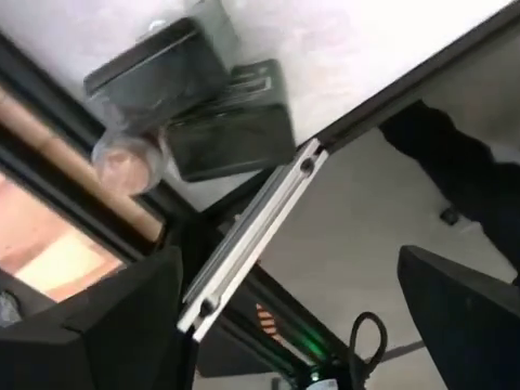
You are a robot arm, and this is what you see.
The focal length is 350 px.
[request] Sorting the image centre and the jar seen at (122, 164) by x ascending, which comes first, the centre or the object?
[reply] the object
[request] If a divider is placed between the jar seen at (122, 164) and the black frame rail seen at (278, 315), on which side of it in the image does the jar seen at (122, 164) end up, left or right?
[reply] left
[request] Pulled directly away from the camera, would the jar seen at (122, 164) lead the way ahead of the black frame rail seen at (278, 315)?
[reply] no
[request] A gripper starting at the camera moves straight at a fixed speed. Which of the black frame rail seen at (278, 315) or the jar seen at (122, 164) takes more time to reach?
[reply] the black frame rail
